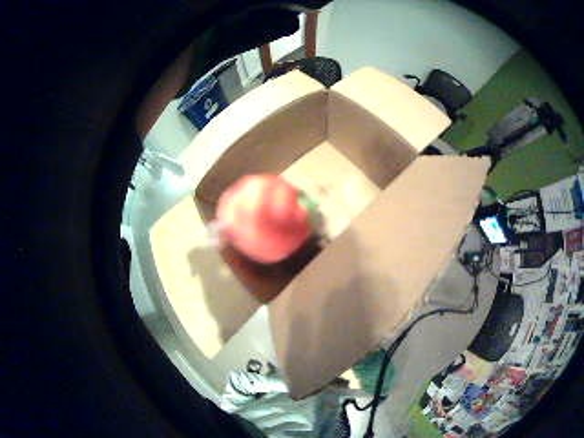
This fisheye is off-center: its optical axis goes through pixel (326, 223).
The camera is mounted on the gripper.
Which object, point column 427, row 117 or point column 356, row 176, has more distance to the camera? Point column 356, row 176, I'd say.
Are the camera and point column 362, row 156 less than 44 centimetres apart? yes
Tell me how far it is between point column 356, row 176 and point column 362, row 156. 5.2 centimetres or so.
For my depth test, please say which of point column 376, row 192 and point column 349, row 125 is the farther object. That's point column 376, row 192.
